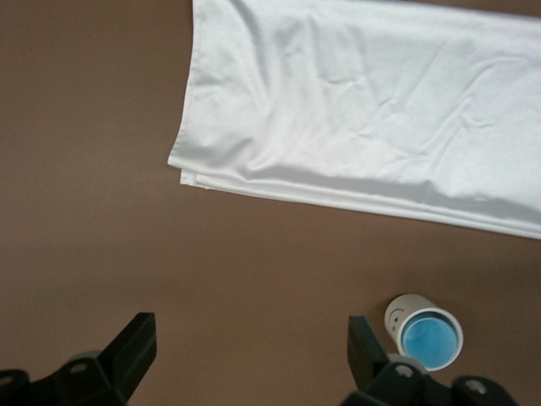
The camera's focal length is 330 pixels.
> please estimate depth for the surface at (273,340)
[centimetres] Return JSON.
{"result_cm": 57.3}
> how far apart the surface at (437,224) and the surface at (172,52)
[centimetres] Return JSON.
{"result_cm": 54.2}
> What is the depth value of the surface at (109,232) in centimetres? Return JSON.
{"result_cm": 58.4}
